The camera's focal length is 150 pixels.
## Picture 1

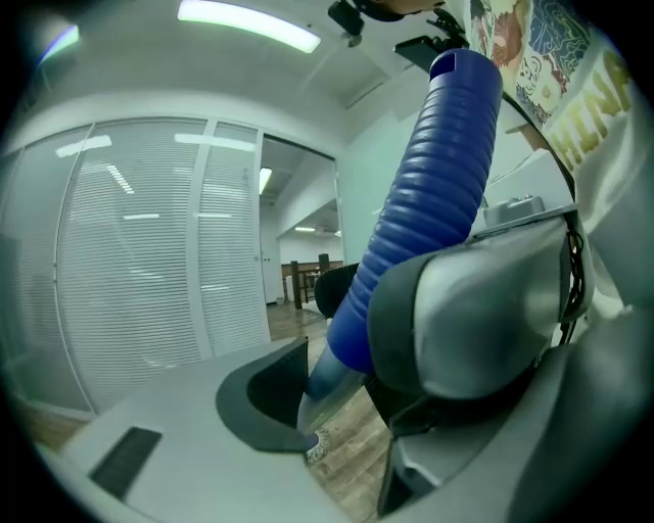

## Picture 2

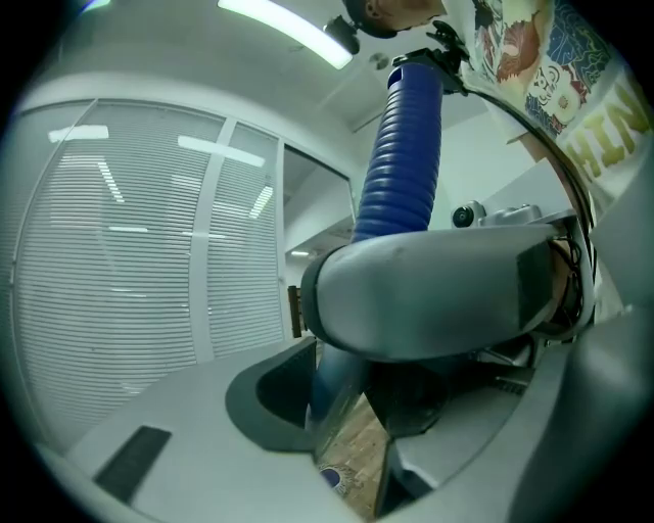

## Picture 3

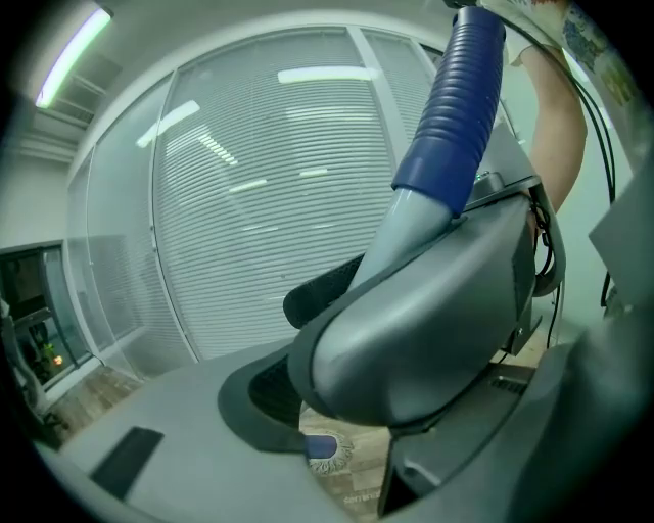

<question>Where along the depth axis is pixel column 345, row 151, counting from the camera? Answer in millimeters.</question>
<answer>About 553 mm.</answer>
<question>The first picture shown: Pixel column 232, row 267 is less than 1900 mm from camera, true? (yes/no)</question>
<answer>Yes.</answer>
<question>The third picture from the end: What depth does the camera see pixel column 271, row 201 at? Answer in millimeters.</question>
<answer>About 4843 mm.</answer>
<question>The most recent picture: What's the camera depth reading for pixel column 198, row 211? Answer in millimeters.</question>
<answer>About 535 mm.</answer>
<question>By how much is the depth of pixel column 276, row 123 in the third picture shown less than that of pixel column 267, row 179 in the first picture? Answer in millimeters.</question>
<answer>2346 mm.</answer>
